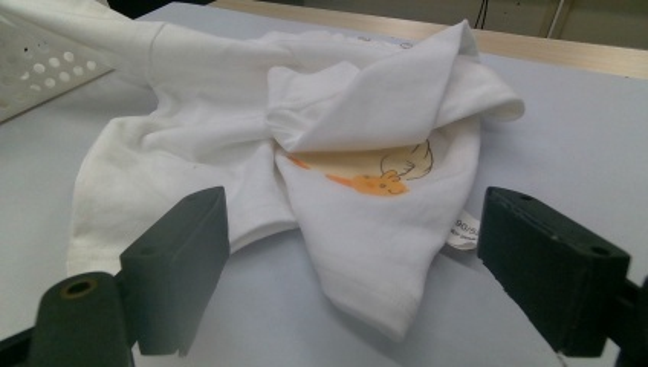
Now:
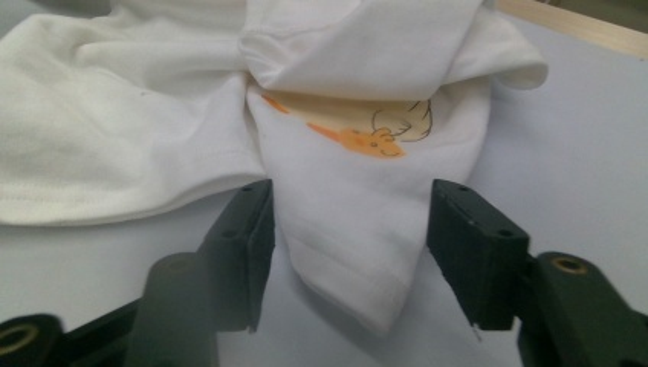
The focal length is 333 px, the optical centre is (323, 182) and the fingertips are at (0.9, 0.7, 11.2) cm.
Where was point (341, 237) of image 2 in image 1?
[360, 263]
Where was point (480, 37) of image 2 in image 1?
[460, 86]
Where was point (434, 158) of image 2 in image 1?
[433, 191]
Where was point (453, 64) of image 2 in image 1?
[439, 112]
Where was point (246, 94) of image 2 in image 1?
[275, 157]
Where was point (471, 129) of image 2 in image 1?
[464, 162]
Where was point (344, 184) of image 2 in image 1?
[360, 221]
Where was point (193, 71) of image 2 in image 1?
[231, 143]
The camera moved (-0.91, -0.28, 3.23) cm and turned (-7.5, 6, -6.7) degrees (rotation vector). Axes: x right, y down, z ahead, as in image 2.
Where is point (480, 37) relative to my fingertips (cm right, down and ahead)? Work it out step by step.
Same point in image 1: (460, 86)
Lens distortion: small
Corrected for the turn = (460, 86) rotated by (7.5, -6, 6.7) degrees = (438, 57)
Parallax in x = 438 - 480 = -42 px
Pixels from centre = 438 - 323 = 115 px
Depth = (focal length * move right - pixels from centre * move ahead) / parallax = (333 * (-0.91) - 115 * 3.23) / (-42) = (-303.03 - 371.45) / (-42) = -674.48 / (-42) = 16.1 cm
Right of the camera = (x - centre x) * depth / focal length = (480 - 323) * 16.1 / 333 = 7.6 cm
Down from the camera = (y - centre y) * depth / focal length = (37 - 182) * 16.1 / 333 = -7.0 cm
Offset = (right, down, depth) - fingertips = (7.6, -7.0, 16.1) - (0.9, 0.7, 11.2) = (6.7, -7.7, 4.9) cm
Between the fingers? no
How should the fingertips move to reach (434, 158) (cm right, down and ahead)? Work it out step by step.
Same point in image 1: (433, 191)
Lens distortion: small
Corrected for the turn = (433, 191) rotated by (7.5, -6, 6.7) degrees = (397, 158)
Parallax in x = 397 - 434 = -37 px
Pixels from centre = 397 - 323 = 74 px
Depth = (focal length * move right - pixels from centre * move ahead) / parallax = (333 * (-0.91) - 74 * 3.23) / (-37) = (-303.03 - 239.02) / (-37) = -542.05 / (-37) = 14.6 cm
Right of the camera = (x - centre x) * depth / focal length = (434 - 323) * 14.6 / 333 = 4.9 cm
Down from the camera = (y - centre y) * depth / focal length = (158 - 182) * 14.6 / 333 = -1.1 cm
Offset = (right, down, depth) - fingertips = (4.9, -1.1, 14.6) - (0.9, 0.7, 11.2) = (4.0, -1.8, 3.4) cm
Between the fingers? no
